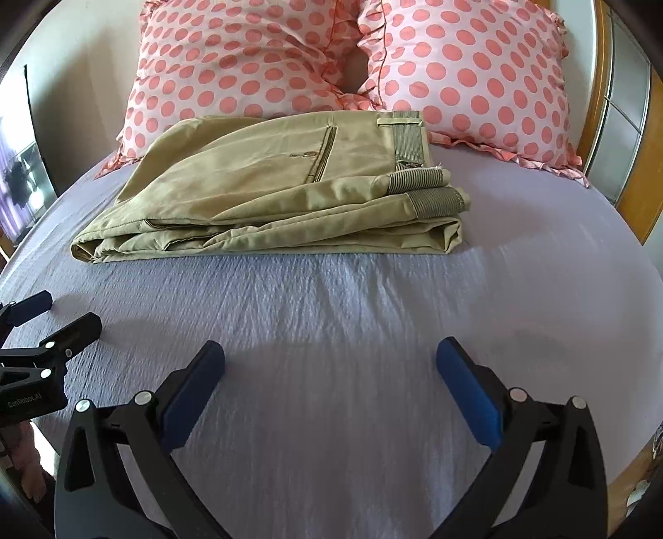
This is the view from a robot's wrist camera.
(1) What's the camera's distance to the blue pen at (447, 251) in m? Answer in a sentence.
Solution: I can't find the blue pen in this picture.
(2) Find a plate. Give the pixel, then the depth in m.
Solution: This image doesn't seem to have a plate in it.
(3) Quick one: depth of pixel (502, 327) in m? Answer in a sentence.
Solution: The depth is 0.116 m.
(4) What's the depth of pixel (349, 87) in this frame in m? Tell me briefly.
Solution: Maybe 0.392 m.
